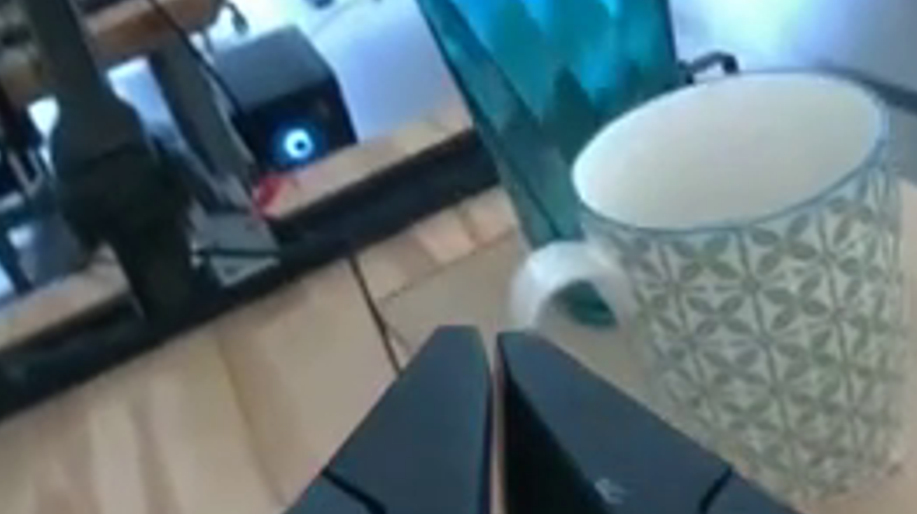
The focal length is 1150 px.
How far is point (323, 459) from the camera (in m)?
0.66
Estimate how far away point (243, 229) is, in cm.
89.3
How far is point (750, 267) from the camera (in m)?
0.28
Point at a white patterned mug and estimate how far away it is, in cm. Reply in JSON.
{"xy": [736, 253], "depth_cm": 27.6}
